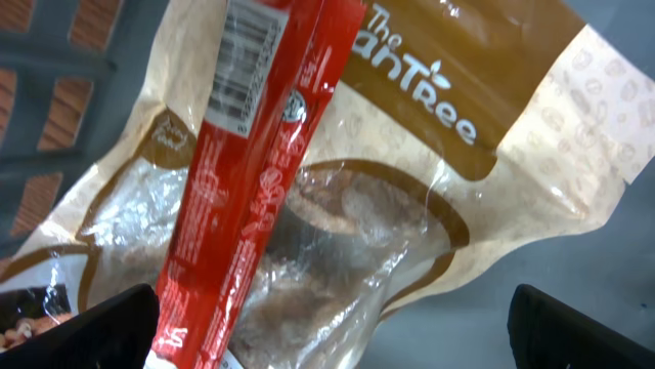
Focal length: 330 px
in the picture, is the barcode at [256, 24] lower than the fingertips No.
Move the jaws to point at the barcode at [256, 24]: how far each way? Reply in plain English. Shift 19 millimetres left and 72 millimetres up.
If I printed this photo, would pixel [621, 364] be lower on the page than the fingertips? Yes.
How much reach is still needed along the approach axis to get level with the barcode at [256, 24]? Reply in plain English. 32 millimetres from the fingertips.
